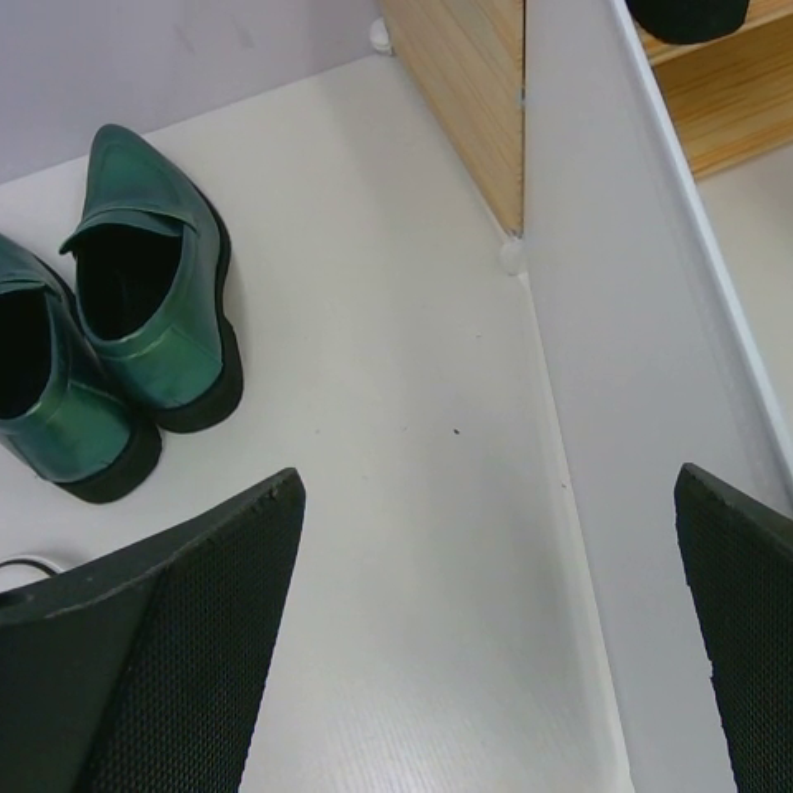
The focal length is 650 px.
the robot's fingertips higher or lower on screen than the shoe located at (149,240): lower
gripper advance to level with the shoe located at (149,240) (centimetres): 31
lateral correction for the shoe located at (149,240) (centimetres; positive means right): -25
